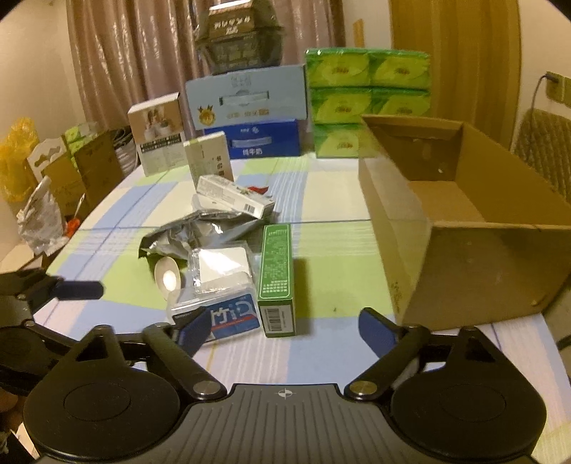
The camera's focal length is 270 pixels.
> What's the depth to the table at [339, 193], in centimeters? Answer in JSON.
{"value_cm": 46.3}
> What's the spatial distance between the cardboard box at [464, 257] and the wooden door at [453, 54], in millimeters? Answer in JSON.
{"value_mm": 783}
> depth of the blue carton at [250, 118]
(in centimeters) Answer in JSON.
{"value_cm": 56.3}
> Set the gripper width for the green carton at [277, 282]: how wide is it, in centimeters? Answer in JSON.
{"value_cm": 3.2}
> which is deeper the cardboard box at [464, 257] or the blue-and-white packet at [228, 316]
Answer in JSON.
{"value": "blue-and-white packet"}
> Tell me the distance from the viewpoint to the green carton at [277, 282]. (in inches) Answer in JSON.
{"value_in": 9.4}
